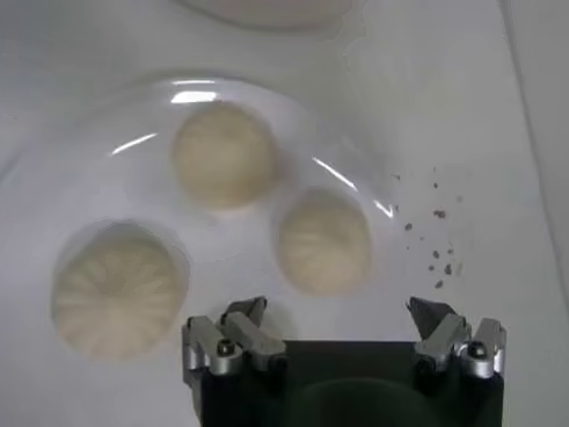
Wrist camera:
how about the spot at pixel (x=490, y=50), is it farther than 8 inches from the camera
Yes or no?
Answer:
yes
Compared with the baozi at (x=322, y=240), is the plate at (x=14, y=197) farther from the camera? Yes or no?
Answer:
no
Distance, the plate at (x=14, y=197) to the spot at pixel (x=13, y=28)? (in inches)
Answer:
roughly 5.5 inches
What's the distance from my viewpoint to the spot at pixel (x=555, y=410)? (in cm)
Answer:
roughly 36.4 centimetres
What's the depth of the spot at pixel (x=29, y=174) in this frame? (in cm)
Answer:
roughly 27.6 centimetres
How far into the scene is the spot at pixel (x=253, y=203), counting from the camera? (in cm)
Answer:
roughly 32.5 centimetres
